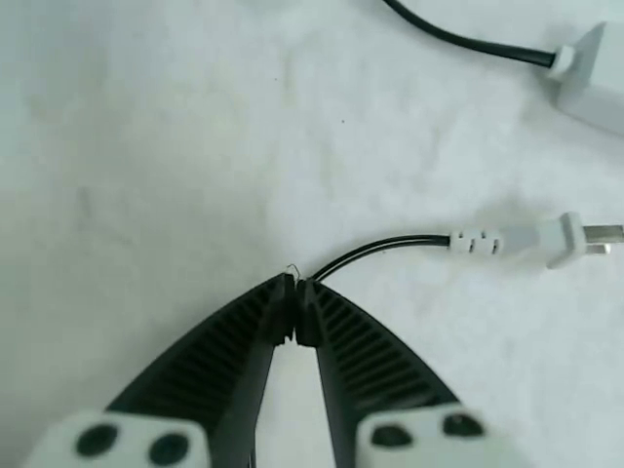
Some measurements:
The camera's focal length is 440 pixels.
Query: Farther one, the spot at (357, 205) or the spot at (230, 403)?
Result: the spot at (357, 205)
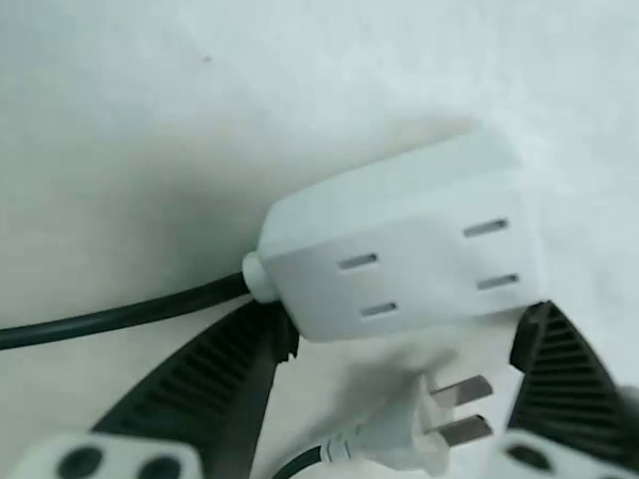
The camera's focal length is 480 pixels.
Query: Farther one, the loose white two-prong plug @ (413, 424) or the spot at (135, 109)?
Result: the loose white two-prong plug @ (413, 424)
